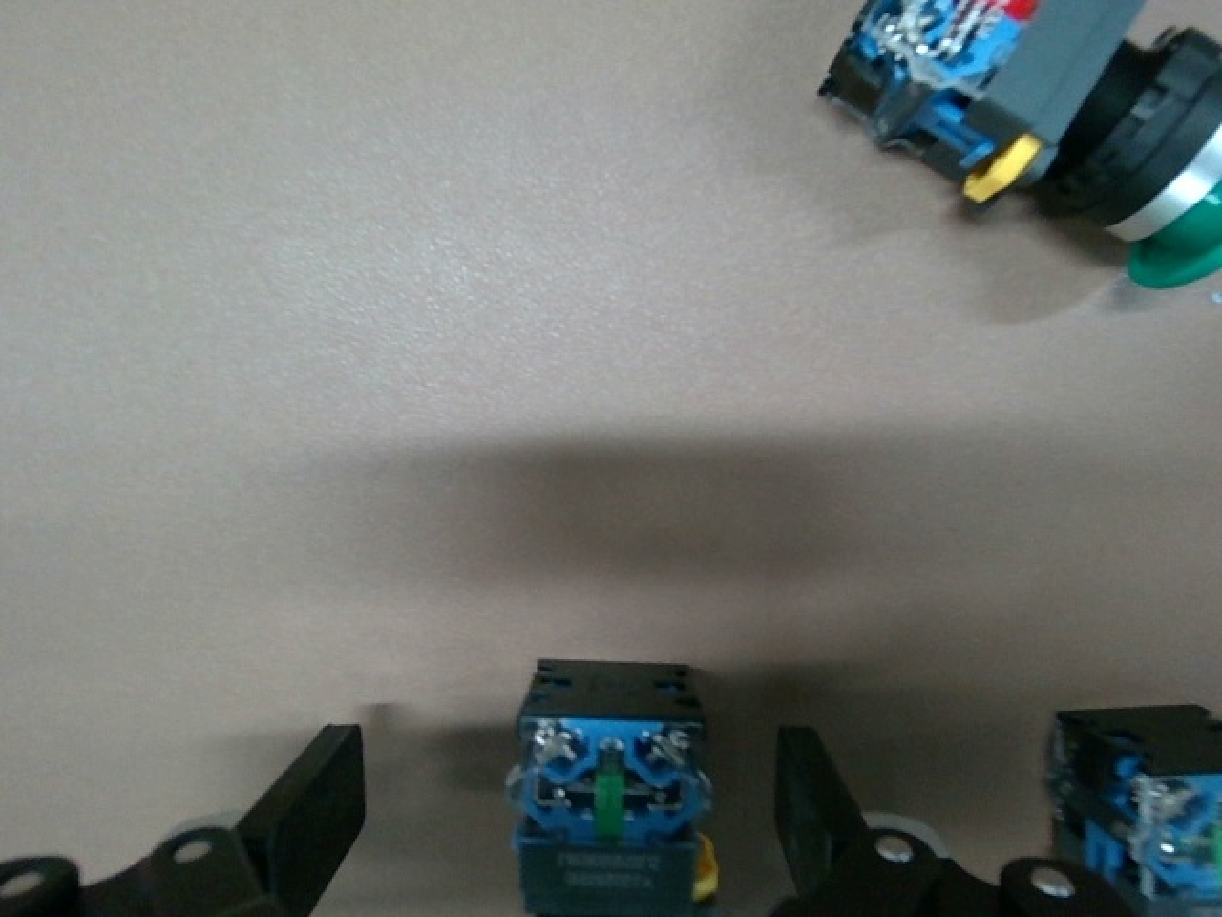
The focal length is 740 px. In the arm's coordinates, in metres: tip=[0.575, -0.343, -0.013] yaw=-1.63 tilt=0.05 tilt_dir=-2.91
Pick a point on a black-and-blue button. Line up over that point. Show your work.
Black-and-blue button: pixel (608, 774)
Where the gripper would land: (570, 746)
Gap right in the image ≈ 0.008 m
Gap up in the image ≈ 0.011 m (measured in the arm's xy plane; from this camera angle, the point appears below the landing spot)
Image right, in the arm's axes = (cos(yaw), sin(yaw)) = (cos(-1.63), sin(-1.63)) = (-0.059, -0.998)
Image up, in the arm's axes = (-sin(yaw), cos(yaw)) = (0.998, -0.059)
Move = gap right × image right + gap up × image up = 0.008 × (-0.059, -0.998) + 0.011 × (0.998, -0.059) = (0.011, -0.009) m
Goal = tip + move = (0.575, -0.343) + (0.011, -0.009) = (0.586, -0.352) m
Length of the move = √(0.011² + (-0.009)²) = 0.014 m
Lined up to begin with (within 0.02 m)? 0.014 < 0.02, so yes
